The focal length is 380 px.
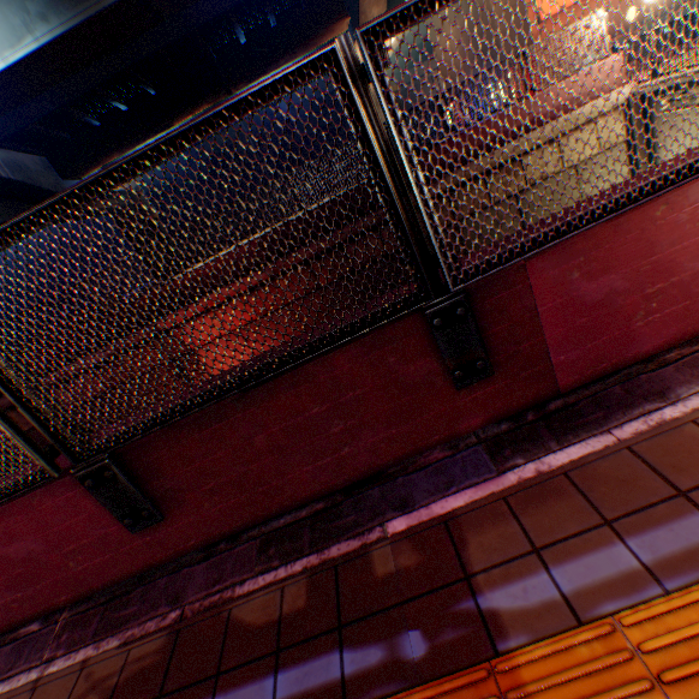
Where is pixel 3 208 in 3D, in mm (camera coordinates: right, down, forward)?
(-16550, -6730, 18076)

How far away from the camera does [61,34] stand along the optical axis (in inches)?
392

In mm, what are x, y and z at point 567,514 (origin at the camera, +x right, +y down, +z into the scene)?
(1062, 806, 1898)

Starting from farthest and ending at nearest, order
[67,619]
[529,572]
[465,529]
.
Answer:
[67,619], [465,529], [529,572]

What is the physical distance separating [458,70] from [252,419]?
3053 cm

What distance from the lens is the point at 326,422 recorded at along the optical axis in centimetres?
243

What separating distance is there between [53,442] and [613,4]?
84.6 ft

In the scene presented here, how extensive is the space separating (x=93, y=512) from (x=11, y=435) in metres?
0.82

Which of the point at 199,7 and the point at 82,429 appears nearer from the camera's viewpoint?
the point at 82,429

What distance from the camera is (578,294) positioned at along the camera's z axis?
7.35ft

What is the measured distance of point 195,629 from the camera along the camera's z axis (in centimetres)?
226

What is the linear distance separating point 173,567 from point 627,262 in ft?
11.5

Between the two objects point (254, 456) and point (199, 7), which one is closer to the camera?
point (254, 456)

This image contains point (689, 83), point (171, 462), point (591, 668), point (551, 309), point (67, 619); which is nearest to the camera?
point (591, 668)

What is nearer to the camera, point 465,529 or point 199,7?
point 465,529

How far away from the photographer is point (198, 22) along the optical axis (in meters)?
16.1

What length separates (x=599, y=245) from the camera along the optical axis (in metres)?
2.13

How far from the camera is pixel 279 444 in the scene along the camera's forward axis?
97.3 inches

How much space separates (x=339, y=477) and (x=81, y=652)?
6.53 feet

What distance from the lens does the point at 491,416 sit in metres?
2.53

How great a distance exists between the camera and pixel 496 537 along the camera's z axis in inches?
77.0

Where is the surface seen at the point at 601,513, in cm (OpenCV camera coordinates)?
(118, 77, 184)

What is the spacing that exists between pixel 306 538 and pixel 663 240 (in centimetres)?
273
